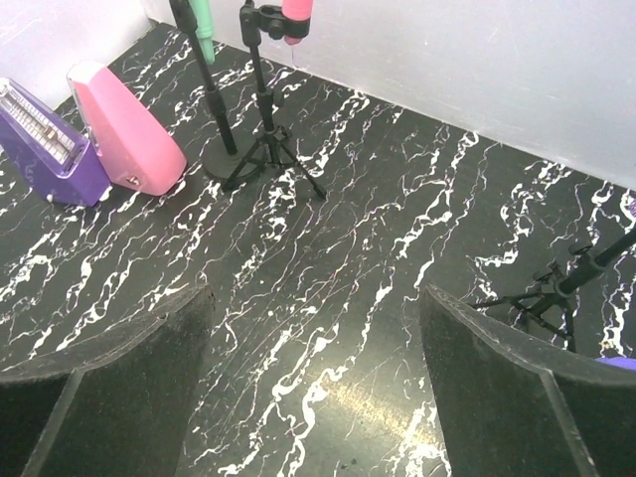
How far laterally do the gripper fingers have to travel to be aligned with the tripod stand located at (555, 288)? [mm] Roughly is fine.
Right by 262 mm.
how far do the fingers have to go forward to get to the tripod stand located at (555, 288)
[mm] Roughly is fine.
157 mm.
